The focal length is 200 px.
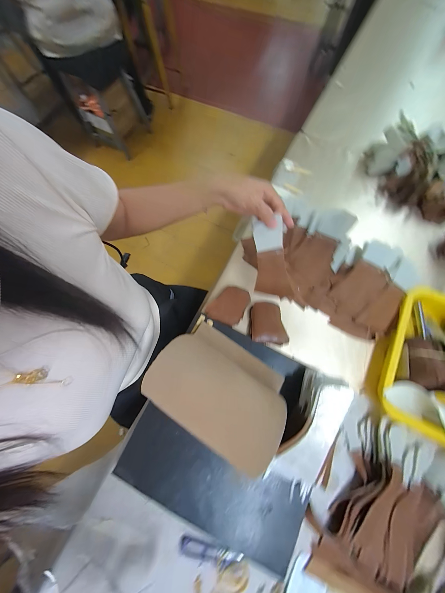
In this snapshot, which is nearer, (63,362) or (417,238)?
(63,362)

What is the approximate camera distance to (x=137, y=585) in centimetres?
30.6

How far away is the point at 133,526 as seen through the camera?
13.17 inches

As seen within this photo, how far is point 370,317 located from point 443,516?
313mm

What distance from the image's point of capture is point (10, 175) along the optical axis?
5.53 inches

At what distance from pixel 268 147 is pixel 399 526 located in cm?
203.0

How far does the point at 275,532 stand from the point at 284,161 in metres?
0.76

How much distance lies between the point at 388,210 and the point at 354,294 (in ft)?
0.86

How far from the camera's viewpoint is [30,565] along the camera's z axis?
361 millimetres

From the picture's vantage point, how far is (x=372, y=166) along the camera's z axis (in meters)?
0.51

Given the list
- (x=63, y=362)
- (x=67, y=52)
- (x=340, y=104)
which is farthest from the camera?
(x=67, y=52)

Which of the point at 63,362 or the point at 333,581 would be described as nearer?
the point at 63,362

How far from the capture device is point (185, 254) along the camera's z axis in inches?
54.46

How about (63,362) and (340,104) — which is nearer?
(63,362)

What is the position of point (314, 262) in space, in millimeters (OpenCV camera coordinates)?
(193, -72, 425)

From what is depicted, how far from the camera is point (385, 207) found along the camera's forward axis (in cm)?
49.9

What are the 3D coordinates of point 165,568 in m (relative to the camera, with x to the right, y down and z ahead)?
(-0.087, 0.421, 0.313)

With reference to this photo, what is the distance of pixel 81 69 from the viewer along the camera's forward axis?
3.976ft

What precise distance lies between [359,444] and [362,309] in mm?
243

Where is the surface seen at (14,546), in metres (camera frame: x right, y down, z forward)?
(-0.390, 0.470, 0.381)

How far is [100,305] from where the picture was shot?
0.21 metres

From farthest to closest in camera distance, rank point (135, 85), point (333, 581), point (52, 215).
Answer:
point (135, 85) > point (333, 581) > point (52, 215)

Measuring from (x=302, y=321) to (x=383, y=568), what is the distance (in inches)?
14.91
